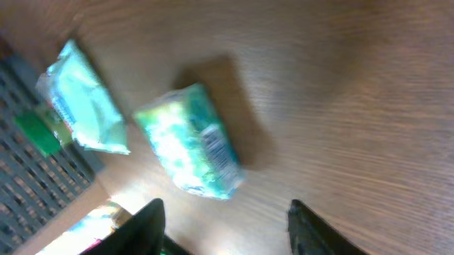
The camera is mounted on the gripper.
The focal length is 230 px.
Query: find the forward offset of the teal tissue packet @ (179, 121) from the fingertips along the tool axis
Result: 0.049 m.
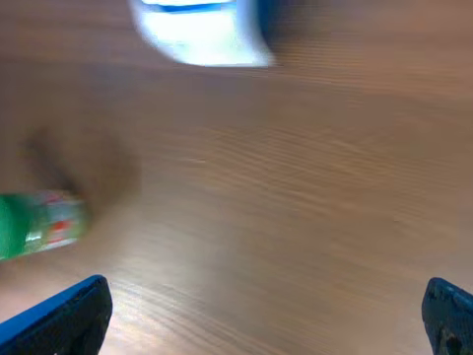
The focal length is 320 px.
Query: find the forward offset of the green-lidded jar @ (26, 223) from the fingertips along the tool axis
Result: 0.195 m.
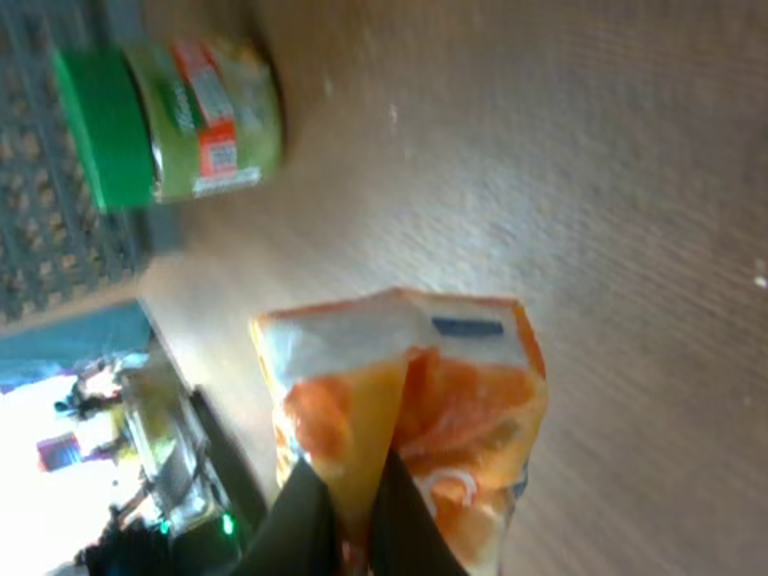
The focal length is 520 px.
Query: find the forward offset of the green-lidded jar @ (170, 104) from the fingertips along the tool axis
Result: 0.147 m.
